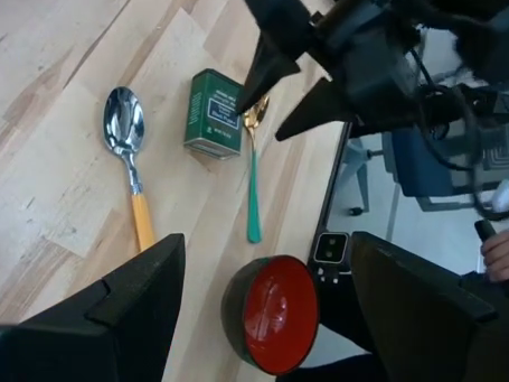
Centering the tool tip on the green container at 214,129 calls for a sideways translation of three centimetres left.
The forward distance from the fingertips along the approach axis to the spoon at 124,128 is twenty-two centimetres.
For alignment with the spoon at 124,128, the direction of travel is left.
